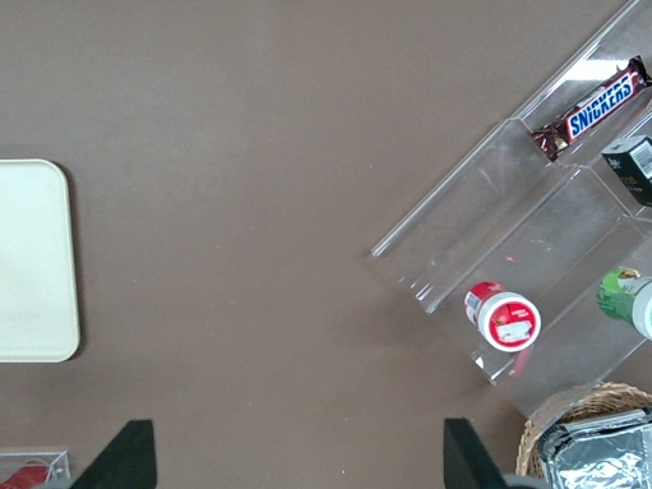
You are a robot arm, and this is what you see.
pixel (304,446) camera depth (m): 0.66
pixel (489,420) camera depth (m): 0.64
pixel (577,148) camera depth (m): 0.58
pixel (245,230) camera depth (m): 0.62
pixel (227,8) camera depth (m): 0.59
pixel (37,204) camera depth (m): 0.63
